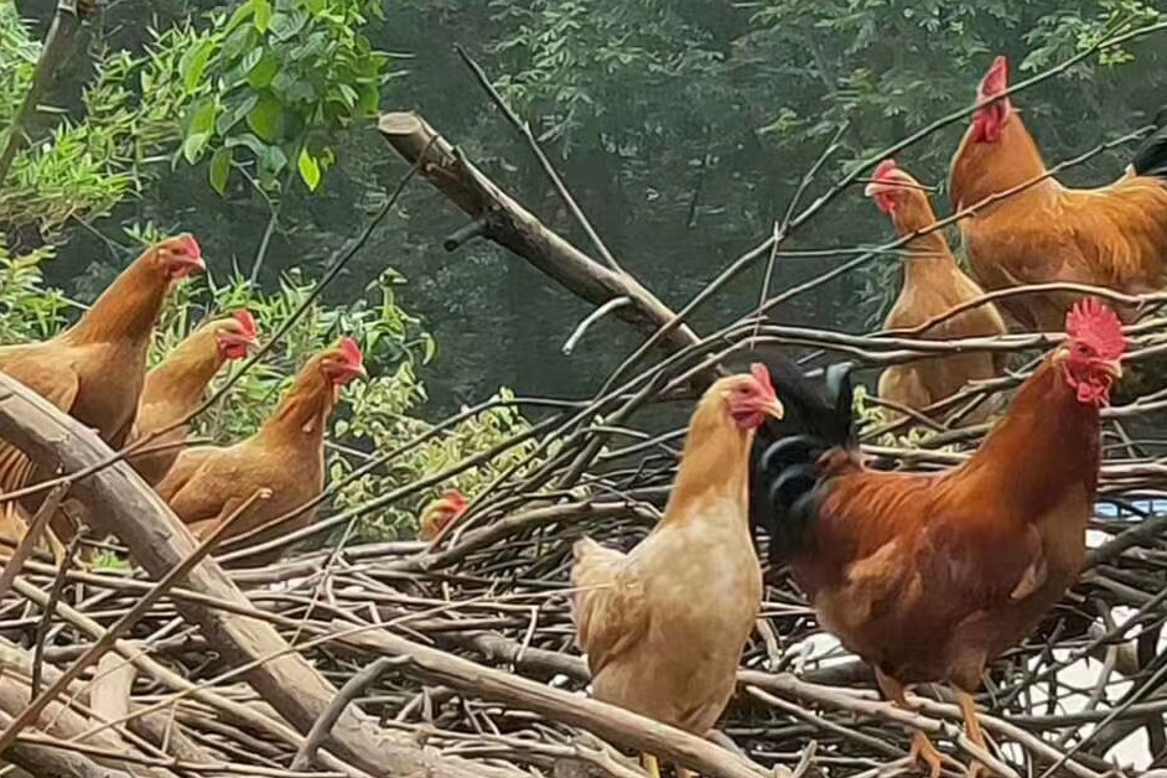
Measure the straight-line distance from the wooden stick seen at (528, 232) to the cream colored hen seen at (684, 576). I need it in metres. 0.89
what depth is the wooden stick seen at (528, 232) at
I need it in metres. 3.86
Does the cream colored hen seen at (684, 576) lie beyond 1 m of the camera? Write 1 for yes and 0 for no. 1
Depth of the chicken seen at (940, 524) from the viewer (metres)? 3.05
